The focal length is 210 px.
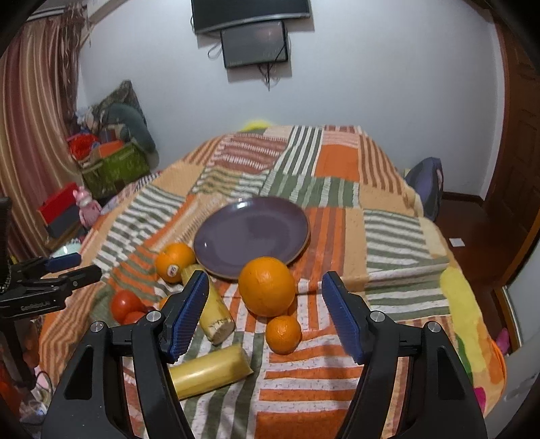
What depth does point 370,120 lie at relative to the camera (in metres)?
1.139

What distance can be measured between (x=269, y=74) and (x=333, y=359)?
141.8 centimetres

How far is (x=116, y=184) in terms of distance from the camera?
3.394 ft

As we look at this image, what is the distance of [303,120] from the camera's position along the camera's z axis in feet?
4.075

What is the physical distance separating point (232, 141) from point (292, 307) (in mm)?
535

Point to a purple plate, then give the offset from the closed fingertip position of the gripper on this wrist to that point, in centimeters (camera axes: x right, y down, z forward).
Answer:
(249, 232), offset (-2.5, -2.2, 23.0)

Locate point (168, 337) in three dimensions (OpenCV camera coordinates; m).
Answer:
(-0.036, 0.043, 0.065)

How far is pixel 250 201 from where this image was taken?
413mm

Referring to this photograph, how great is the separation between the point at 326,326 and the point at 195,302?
166mm

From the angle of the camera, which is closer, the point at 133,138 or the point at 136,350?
the point at 136,350

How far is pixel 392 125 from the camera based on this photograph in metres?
1.118

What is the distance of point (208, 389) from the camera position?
0.143 m

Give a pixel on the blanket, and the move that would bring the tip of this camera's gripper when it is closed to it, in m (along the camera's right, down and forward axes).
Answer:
(337, 162), offset (0.198, -0.203, 0.393)

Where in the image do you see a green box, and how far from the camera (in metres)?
[114, 168], 1.199 metres

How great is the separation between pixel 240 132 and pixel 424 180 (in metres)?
1.203

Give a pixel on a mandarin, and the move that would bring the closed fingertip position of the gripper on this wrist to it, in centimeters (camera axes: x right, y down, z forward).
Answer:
(282,334), offset (1.7, 6.8, 5.0)

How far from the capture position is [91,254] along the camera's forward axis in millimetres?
343

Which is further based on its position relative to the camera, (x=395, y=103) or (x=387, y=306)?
(x=395, y=103)

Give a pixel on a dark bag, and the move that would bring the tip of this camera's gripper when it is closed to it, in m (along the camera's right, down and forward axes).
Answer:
[427,186], offset (1.066, -0.284, 0.912)

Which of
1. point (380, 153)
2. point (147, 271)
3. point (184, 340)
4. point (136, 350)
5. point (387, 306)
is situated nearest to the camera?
point (136, 350)

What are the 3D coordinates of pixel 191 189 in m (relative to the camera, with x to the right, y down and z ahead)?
(-0.187, -0.089, 0.514)

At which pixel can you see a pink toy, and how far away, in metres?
(86, 206), 0.739 metres

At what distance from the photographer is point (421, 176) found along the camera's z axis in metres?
1.075
